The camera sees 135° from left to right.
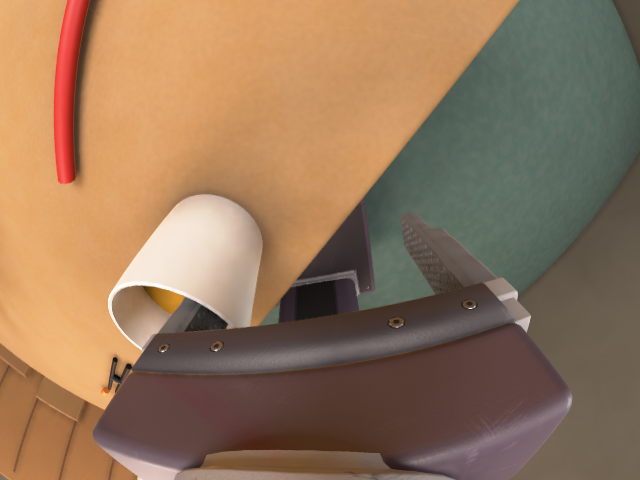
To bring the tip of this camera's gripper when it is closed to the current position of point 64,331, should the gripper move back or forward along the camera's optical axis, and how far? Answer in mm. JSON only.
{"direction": "forward", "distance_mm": 128}

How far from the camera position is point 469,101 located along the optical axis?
776 mm

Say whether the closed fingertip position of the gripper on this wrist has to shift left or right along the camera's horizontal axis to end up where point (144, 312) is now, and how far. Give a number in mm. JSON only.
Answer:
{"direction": "left", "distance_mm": 124}

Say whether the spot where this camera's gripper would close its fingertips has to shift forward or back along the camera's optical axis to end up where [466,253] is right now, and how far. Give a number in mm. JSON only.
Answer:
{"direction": "back", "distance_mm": 77}

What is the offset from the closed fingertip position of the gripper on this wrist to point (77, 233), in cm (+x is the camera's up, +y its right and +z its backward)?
(1.1, -24.8, -1.3)

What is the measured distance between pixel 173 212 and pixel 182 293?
0.08 metres

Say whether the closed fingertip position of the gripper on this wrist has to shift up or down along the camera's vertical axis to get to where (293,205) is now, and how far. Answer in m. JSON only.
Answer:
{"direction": "up", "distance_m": 0.029}

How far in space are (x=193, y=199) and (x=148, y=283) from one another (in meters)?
0.09

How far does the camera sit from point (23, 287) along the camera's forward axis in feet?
0.82

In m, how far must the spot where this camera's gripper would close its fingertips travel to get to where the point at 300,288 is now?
0.71

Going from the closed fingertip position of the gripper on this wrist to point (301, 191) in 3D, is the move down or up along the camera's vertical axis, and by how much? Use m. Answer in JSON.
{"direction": "up", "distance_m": 0.038}

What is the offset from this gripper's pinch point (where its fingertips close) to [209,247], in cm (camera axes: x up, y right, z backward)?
(0.0, -6.3, 4.5)

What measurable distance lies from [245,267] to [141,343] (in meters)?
0.09

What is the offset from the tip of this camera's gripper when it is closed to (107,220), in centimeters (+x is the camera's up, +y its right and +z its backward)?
(2.2, -19.4, -0.7)

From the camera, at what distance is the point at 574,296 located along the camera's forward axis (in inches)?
41.69

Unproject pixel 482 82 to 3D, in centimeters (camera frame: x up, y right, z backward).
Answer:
(55.6, 57.4, -72.9)

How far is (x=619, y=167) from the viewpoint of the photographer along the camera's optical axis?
866 mm

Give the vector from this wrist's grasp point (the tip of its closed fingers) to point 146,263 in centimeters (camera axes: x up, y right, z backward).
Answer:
(-0.7, -9.0, 6.8)

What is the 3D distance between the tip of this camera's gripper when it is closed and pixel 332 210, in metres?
0.03

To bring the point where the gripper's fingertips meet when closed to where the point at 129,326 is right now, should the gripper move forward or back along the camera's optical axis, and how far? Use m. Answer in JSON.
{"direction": "back", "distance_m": 0.046}
